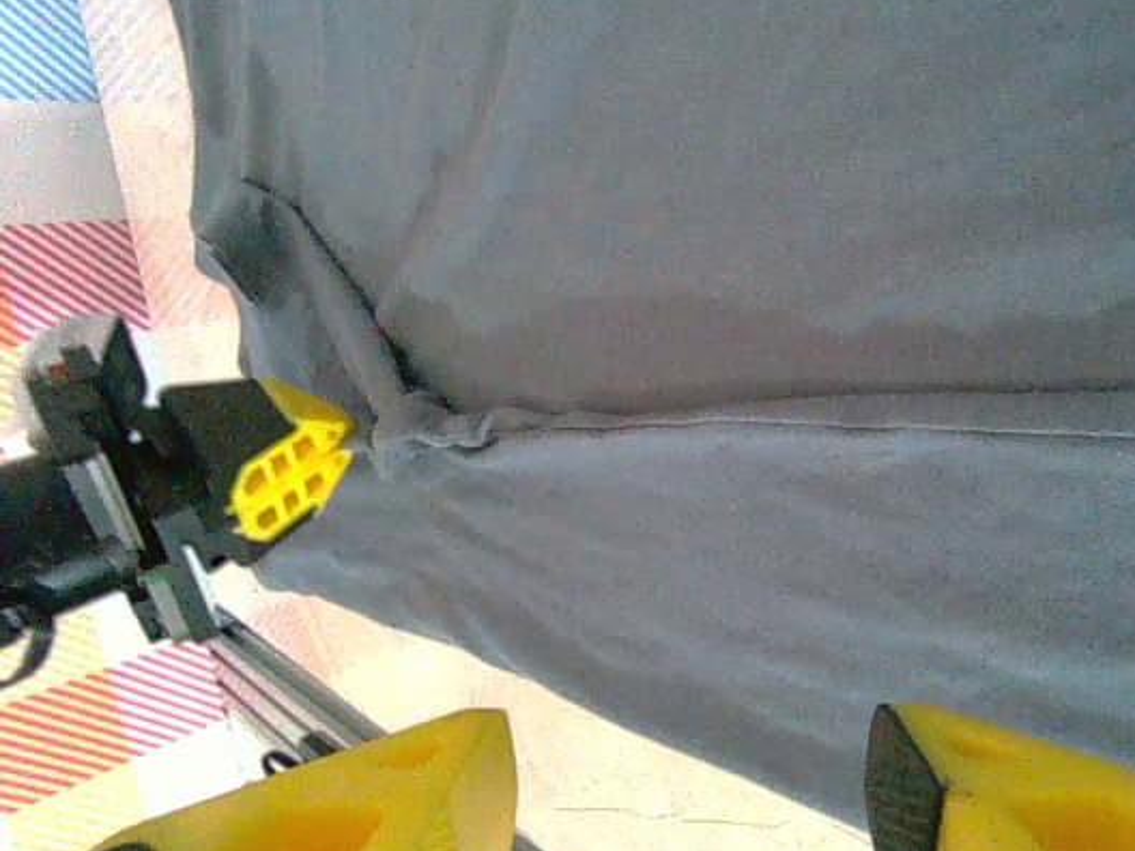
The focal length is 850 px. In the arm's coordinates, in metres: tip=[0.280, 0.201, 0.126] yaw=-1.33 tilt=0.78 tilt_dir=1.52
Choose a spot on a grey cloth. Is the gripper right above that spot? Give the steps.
Grey cloth: at (832, 316)
Going straight down, the gripper lands at: (1074, 495)
Gap right in the picture ≈ -0.061 m
Gap up in the picture ≈ 0.032 m
Picture right, in the arm's axes = (cos(yaw), sin(yaw)) = (cos(-1.33), sin(-1.33)) = (0.238, -0.971)
Picture up, in the arm's axes = (-sin(yaw), cos(yaw)) = (0.971, 0.238)
Move = gap right × picture right + gap up × picture up = -0.061 × (0.238, -0.971) + 0.032 × (0.971, 0.238) = (0.017, 0.067) m
Target = tip + move = (0.280, 0.201) + (0.017, 0.067) = (0.297, 0.268) m
Length of the move = √(0.017² + 0.067²) = 0.069 m
Lined up (within 0.02 m)? 0.069 ≥ 0.02, so no
